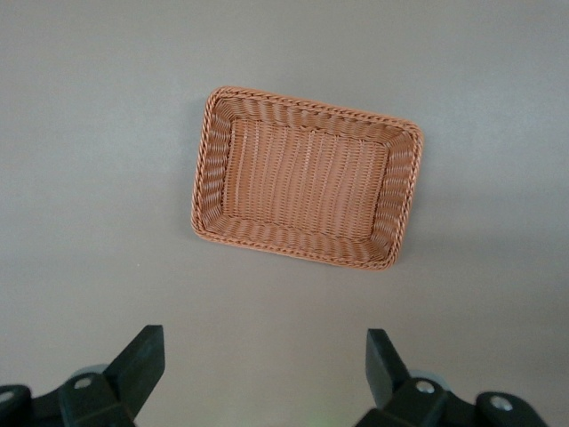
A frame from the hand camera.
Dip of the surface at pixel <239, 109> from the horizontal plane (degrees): 63
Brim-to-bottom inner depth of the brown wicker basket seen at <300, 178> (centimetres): 6.1
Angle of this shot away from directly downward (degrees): 8
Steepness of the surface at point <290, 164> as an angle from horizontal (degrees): 0
